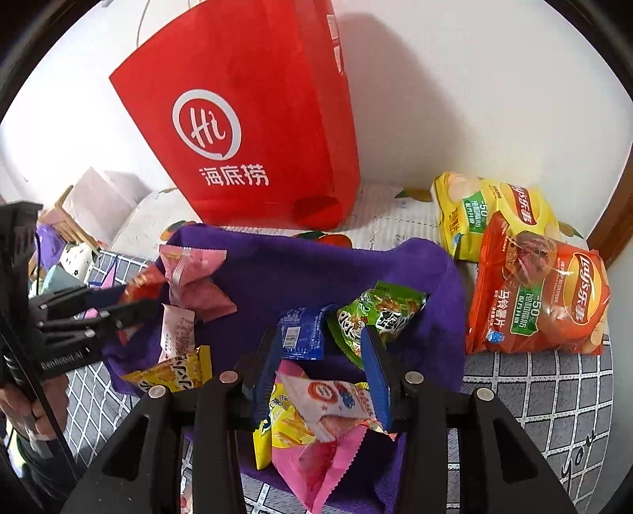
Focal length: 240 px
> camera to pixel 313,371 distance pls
Depth: 19.4 cm.
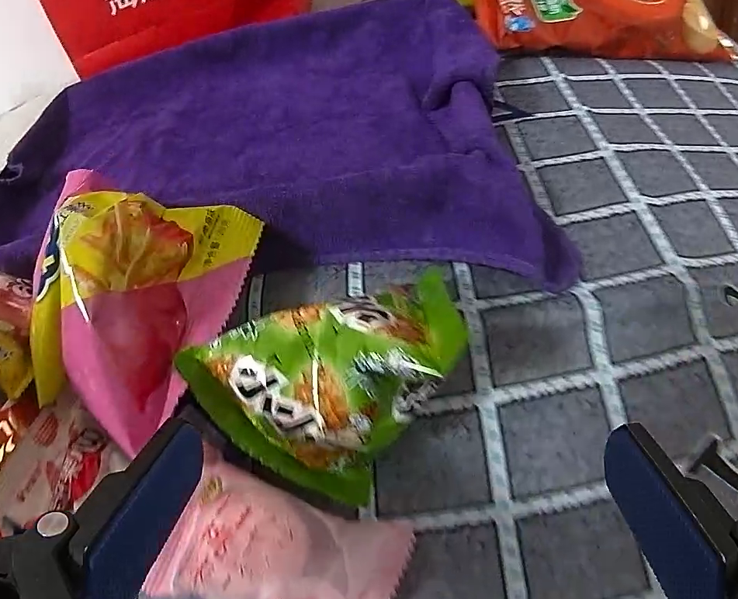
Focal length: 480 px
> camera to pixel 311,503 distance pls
Depth: 14.2 cm.
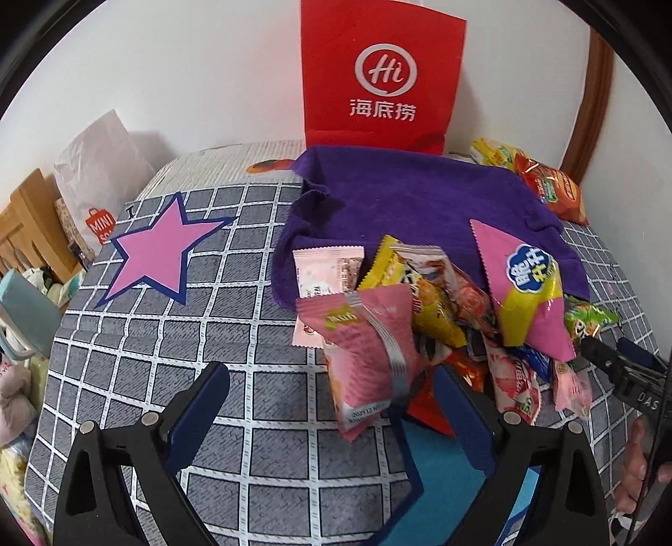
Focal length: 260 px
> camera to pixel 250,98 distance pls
Depth: 35.7 cm.
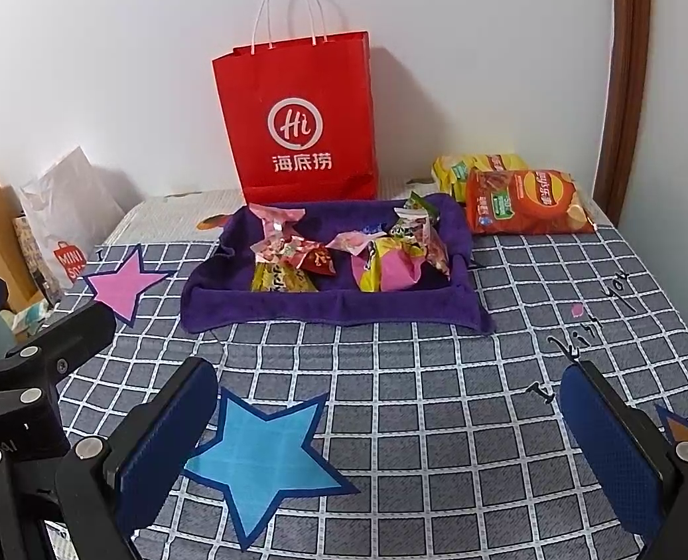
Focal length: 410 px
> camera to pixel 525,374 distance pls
Depth: 37.9 cm.
